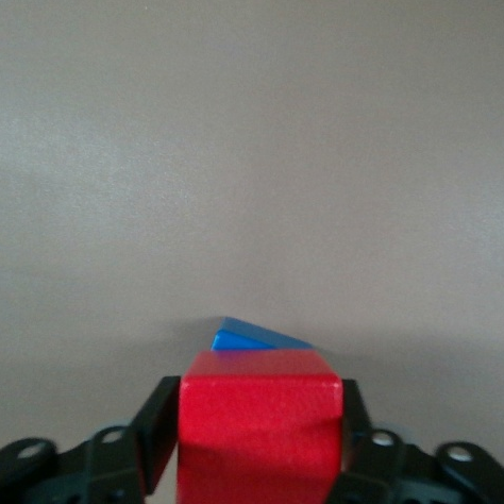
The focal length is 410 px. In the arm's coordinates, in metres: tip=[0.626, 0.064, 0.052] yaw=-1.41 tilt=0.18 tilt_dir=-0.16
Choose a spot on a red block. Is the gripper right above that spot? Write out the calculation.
Red block: at (261, 434)
Spot straight below the gripper: (262, 400)
Error right in the image: about 0.000 m
Error up in the image: about 0.000 m
Image right, in the arm's axes = (cos(yaw), sin(yaw)) = (cos(-1.41), sin(-1.41)) = (0.160, -0.987)
Image up, in the arm's axes = (-sin(yaw), cos(yaw)) = (0.987, 0.160)
Move = error right * image right + error up * image up = 0.000 * (0.160, -0.987) + 0.000 * (0.987, 0.160) = (0.000, 0.000) m
New position = tip + move = (0.626, 0.064) + (0.000, 0.000) = (0.626, 0.064) m
Length of the move = sqrt(0.000^2 + 0.000^2) = 0.000 m
Lined up (within 0.02 m)? 0.000 < 0.02, so yes
